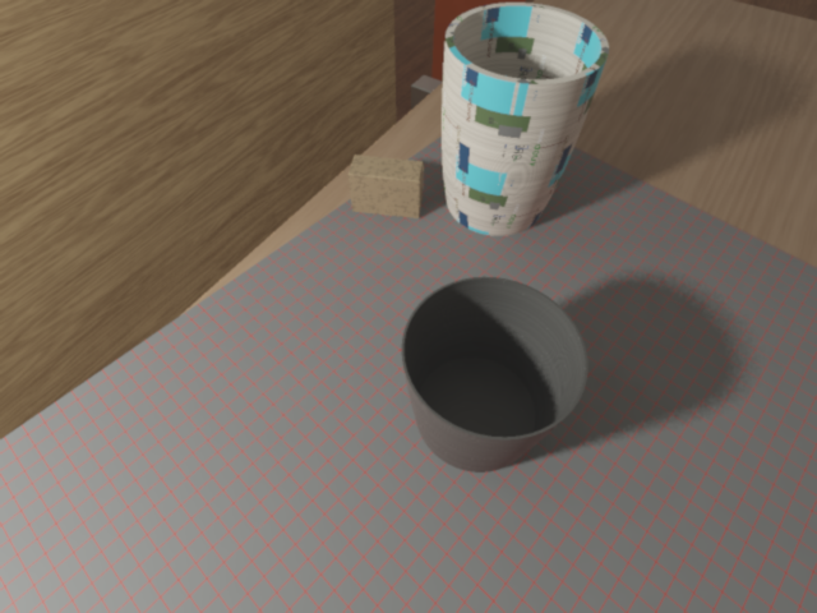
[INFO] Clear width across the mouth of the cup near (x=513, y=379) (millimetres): 83
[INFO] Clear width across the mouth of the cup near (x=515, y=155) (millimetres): 85
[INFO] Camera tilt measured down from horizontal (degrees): 55
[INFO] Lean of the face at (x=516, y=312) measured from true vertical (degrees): 5
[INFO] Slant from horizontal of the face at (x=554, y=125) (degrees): 89
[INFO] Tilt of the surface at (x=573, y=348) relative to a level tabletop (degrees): 86
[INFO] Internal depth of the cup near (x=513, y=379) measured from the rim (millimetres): 71
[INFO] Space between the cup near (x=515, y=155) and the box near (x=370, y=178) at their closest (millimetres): 14
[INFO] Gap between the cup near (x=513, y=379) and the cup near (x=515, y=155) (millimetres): 91
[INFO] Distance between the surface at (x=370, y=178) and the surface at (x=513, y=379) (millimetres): 173
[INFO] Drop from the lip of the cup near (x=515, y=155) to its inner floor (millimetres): 122
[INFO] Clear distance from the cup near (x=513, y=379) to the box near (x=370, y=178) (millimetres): 120
